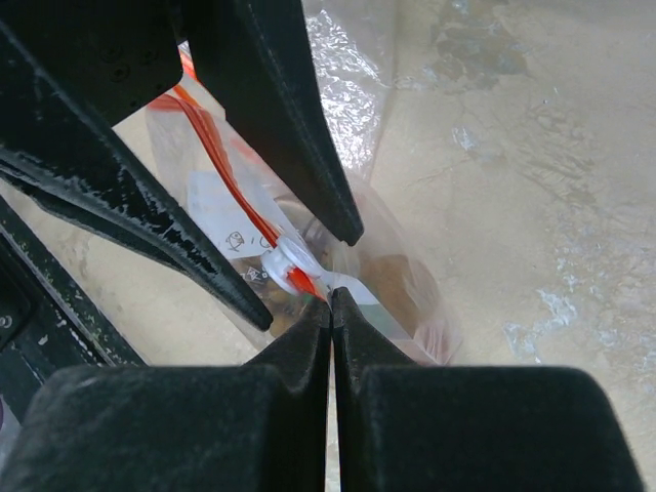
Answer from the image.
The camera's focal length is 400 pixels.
The distance from the camera to the surface at (x=449, y=295) is 33cm.
For the surface at (x=160, y=410) versus the surface at (x=284, y=173), the deeper object is the surface at (x=284, y=173).
In camera coordinates, the surface at (x=353, y=69) has a depth of 39cm.
Measured from the camera, the surface at (x=110, y=41) is 10cm away.
Measured from the camera, the surface at (x=201, y=237) is 9cm away.
The distance between the lens and the surface at (x=109, y=160) is 7cm.
